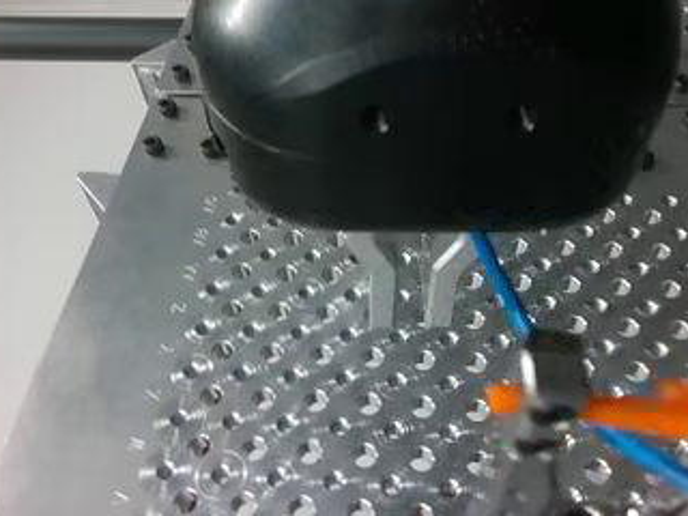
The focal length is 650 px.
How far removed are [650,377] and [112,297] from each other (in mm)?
219

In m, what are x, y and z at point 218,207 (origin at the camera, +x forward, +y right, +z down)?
(0.311, -0.059, -0.024)

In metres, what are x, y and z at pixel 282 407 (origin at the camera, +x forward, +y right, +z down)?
(0.244, -0.023, 0.056)

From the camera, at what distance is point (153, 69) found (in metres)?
0.42

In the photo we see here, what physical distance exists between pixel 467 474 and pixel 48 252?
0.24 meters

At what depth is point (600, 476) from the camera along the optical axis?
0.721 feet

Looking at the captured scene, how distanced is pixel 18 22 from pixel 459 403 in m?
0.42

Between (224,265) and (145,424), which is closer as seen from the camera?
(145,424)

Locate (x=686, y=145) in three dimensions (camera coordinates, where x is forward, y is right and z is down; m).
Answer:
(0.319, 0.169, -0.055)

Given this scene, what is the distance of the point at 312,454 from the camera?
23.2 cm

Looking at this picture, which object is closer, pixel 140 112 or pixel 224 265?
pixel 224 265

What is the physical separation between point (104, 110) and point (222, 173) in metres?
0.14

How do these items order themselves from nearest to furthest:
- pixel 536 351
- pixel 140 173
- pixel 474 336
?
1. pixel 536 351
2. pixel 474 336
3. pixel 140 173

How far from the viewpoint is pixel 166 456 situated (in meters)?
0.23

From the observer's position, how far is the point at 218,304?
0.28m

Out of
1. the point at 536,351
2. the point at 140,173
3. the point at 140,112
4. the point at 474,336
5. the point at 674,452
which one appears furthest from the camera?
the point at 140,112

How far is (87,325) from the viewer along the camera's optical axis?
0.27 metres

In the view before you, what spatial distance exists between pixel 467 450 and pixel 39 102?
35.6cm

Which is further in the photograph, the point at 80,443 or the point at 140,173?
the point at 140,173

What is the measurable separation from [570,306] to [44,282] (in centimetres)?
25.0

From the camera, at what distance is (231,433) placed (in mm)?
240

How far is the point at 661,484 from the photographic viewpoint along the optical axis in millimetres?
217

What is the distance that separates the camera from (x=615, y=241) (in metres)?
0.28
